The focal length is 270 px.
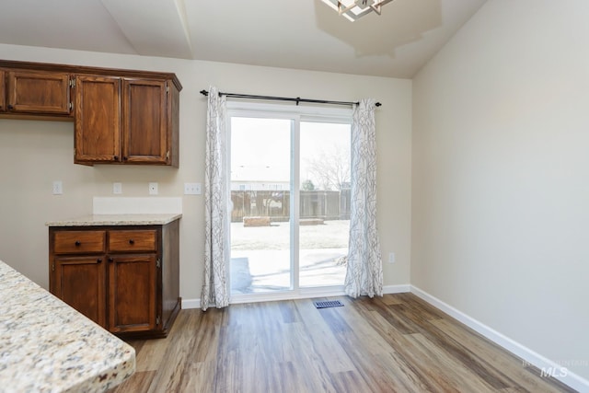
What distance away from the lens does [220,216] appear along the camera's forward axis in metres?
2.83

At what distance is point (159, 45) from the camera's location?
2594 mm

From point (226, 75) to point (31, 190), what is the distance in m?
2.20

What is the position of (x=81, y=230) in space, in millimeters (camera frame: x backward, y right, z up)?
(-2143, -1666, -266)

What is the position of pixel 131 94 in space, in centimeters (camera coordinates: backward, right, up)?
(-246, -147, 92)

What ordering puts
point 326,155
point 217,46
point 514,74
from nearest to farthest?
point 514,74, point 217,46, point 326,155

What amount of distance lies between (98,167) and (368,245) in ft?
9.74

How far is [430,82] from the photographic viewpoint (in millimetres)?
3062

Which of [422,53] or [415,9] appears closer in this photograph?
[415,9]

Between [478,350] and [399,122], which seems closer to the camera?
[478,350]

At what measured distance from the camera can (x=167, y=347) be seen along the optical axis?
219 centimetres

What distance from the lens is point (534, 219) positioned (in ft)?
6.59

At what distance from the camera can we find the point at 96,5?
7.52 ft

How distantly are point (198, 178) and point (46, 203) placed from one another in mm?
1423

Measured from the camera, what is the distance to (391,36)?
2.73 metres

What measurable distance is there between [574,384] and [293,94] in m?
3.24

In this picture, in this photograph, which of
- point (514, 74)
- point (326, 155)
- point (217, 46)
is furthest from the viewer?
point (326, 155)

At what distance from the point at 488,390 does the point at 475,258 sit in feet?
3.59

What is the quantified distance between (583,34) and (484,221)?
142 cm

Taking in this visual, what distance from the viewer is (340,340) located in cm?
229

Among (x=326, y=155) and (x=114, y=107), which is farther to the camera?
(x=326, y=155)

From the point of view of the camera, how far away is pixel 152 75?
2.48 m

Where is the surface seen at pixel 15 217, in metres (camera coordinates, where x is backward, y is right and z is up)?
(-2.60, -2.65, -0.20)
